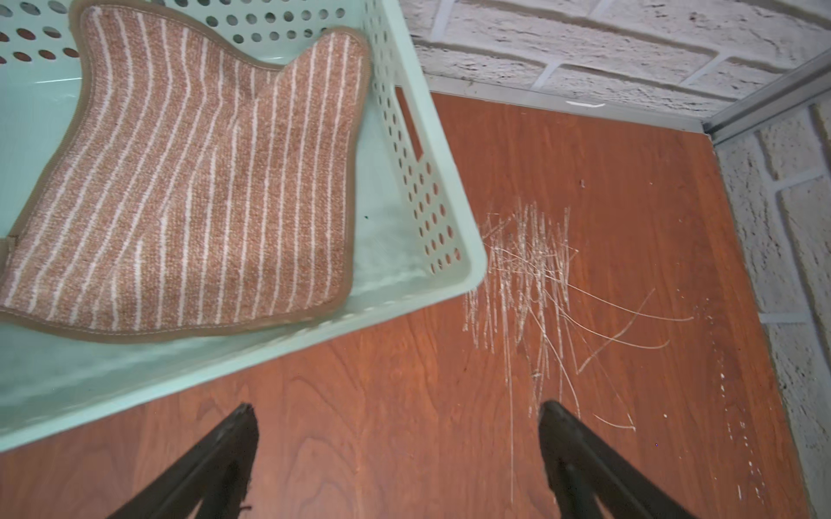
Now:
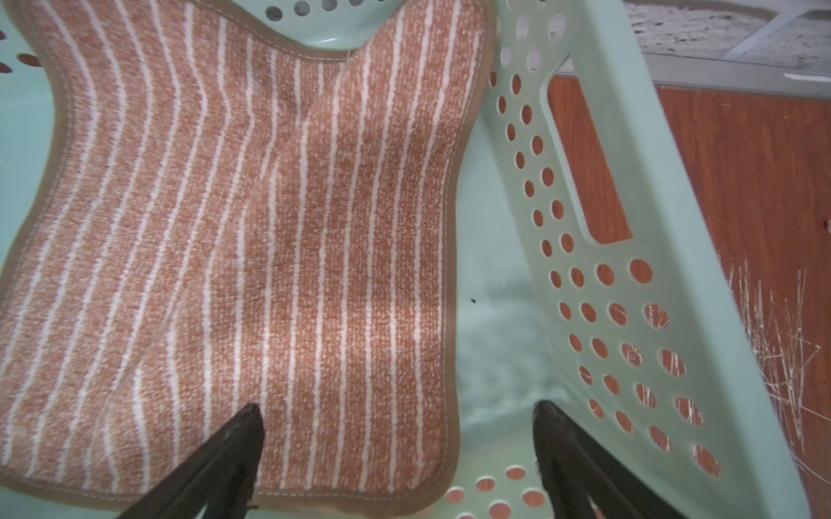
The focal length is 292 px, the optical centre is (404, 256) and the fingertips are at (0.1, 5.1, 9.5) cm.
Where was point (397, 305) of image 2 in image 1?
[316, 216]
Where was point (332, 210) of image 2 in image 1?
[273, 155]
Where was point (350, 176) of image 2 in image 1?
[285, 135]
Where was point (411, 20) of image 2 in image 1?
[321, 47]
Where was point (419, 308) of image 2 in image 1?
[330, 218]
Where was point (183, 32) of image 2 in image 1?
[180, 43]
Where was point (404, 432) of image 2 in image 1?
[317, 288]
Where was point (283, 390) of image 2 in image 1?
[237, 266]
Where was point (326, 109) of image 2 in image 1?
[270, 92]
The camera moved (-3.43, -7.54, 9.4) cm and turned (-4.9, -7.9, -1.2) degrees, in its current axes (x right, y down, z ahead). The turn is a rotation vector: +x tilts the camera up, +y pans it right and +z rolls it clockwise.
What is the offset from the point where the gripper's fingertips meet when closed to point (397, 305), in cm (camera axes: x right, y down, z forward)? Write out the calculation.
In image 1: (316, 216)
Lens distortion: small
Without the rotation = (316, 216) rotated by (4.9, 7.9, 1.2) degrees = (359, 190)
Disparity in y = 190 - 305 = -115 px
Pixels from centre = 190 - 256 = -66 px
Depth = (focal length × move down - pixels from centre × move ahead) / disparity = (292 × (-7.54) - (-66) × 9.4) / (-115) = (-2201.68 - (-620.4)) / (-115) = -1581.28 / (-115) = 13.8 cm
Right of the camera ≈ -0.3 cm
Down from the camera ≈ 2.1 cm
From the fingertips = (right, down, depth) - fingertips = (-0.3, 2.1, 13.8) - (0.1, 5.1, 9.5) = (-0.4, -3.0, 4.3) cm
Would closing now pinch that exact spot? no
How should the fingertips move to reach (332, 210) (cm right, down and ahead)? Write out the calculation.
In image 1: (273, 155)
Lens distortion: small, but non-square pixels can throw off triangulation
Depth by eye ≈ 13.7 cm
Right of the camera ≈ -3.4 cm
Down from the camera ≈ -2.0 cm
From the fingertips = (right, down, depth) - fingertips = (-3.4, -2.0, 13.7) - (0.1, 5.1, 9.5) = (-3.5, -7.1, 4.2) cm
Would closing now pinch that exact spot? no
